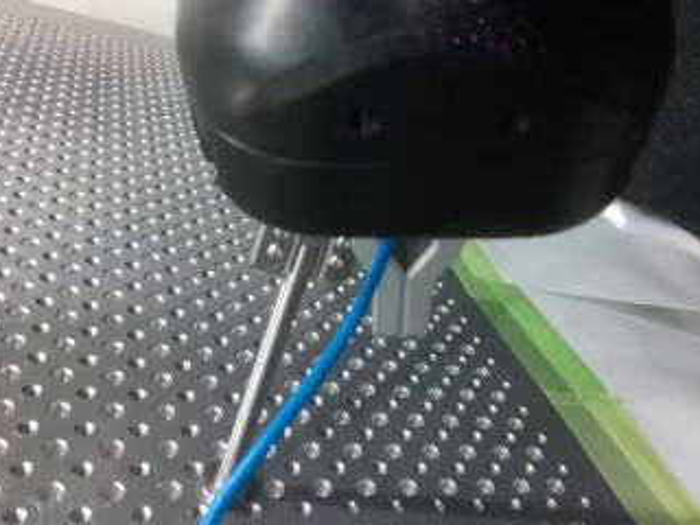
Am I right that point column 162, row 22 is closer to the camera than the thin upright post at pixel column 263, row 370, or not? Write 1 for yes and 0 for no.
0
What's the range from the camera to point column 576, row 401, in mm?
382mm
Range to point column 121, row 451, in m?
0.253m
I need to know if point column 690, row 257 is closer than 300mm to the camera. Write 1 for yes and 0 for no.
0
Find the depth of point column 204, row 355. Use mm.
319mm
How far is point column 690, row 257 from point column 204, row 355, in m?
0.605m
